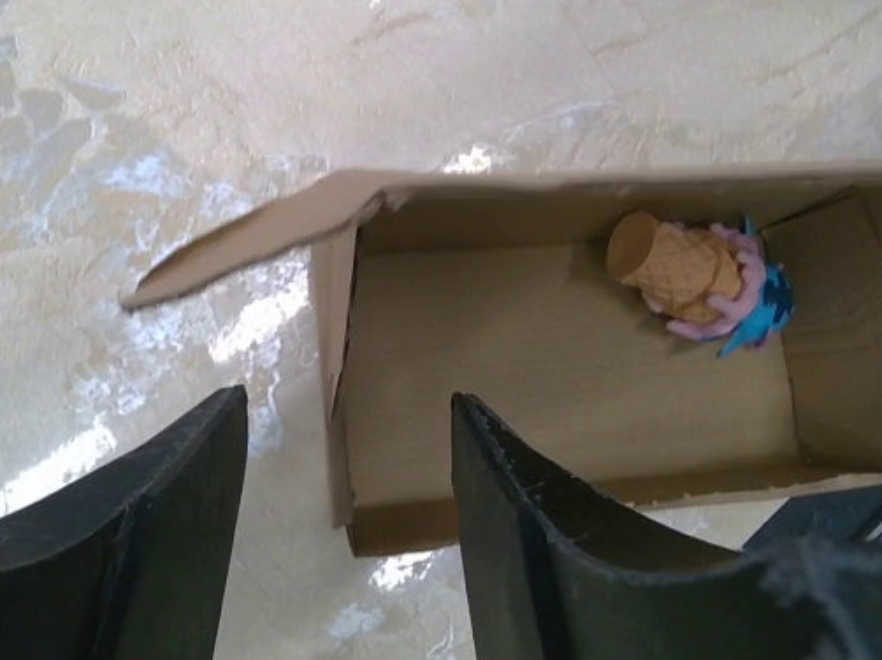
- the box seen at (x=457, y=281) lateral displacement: Right: 0.035 metres
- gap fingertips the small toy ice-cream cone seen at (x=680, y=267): 0.134 metres
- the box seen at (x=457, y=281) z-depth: 0.250 metres
